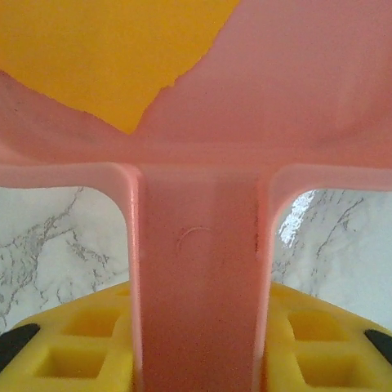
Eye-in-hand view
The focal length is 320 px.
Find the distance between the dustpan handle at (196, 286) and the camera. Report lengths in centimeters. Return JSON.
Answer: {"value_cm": 6.0}
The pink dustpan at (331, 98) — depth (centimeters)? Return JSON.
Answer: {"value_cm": 9.2}
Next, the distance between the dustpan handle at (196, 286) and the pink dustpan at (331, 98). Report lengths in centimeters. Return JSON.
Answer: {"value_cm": 6.8}
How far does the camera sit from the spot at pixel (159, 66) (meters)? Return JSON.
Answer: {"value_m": 0.095}
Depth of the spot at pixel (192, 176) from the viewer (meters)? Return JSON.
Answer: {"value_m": 0.057}
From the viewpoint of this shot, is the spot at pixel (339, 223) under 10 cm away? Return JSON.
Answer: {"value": false}
